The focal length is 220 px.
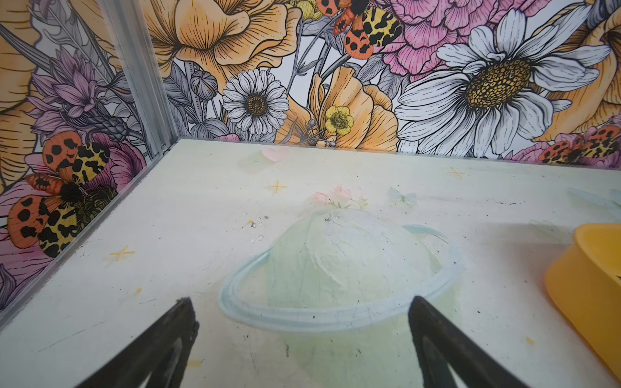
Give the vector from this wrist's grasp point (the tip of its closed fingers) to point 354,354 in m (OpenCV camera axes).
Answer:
(0.043, 0.078, 0.086)

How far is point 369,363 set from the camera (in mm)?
176

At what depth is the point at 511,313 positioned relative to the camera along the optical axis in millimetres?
213

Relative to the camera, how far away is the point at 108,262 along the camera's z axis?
23.8cm

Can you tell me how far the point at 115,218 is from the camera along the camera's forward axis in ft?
0.939

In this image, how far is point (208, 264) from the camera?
241 mm

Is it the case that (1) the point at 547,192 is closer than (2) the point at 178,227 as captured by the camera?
No

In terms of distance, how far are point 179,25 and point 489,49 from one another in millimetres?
528

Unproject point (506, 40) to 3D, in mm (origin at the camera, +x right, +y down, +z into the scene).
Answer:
(338, -229, 363)

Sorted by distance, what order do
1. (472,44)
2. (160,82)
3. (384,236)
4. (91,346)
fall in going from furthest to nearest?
(160,82), (472,44), (384,236), (91,346)

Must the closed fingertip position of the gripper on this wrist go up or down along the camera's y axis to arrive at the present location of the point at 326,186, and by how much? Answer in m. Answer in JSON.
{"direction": "up", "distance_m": 0.053}

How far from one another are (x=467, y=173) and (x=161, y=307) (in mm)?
496

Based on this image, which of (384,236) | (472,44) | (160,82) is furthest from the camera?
(160,82)

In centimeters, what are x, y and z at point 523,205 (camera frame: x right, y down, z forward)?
(34.6, 2.6, 34.2)

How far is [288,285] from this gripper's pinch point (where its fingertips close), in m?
0.136

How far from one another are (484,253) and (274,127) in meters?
0.393

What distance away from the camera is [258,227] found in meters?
0.284

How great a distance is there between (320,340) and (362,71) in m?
0.393

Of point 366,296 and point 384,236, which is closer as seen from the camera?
point 366,296

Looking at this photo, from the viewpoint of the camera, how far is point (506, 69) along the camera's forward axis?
38.6 cm

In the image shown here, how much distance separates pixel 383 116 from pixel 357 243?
27.9 cm

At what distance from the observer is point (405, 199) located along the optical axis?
336 mm

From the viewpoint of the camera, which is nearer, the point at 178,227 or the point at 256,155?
the point at 178,227

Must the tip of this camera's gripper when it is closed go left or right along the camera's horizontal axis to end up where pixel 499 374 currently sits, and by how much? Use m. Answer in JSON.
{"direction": "right", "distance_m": 0.053}

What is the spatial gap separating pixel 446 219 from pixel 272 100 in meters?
0.354

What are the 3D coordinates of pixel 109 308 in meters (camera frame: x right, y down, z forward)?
(-0.180, 0.105, 0.202)

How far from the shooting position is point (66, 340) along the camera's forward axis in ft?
0.597
